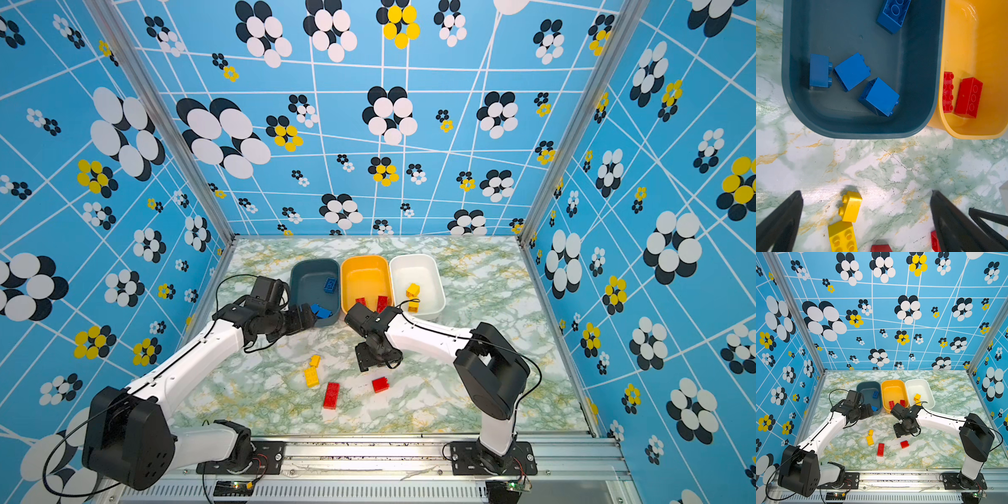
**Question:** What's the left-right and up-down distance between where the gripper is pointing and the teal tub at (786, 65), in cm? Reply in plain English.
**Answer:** Lining the jaws up with the teal tub at (786, 65) requires a translation of 6.2 cm to the left and 7.2 cm up.

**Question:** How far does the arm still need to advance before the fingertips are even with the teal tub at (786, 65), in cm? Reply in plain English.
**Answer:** The gripper's remaining advance to be level with the teal tub at (786, 65) is 5.8 cm.

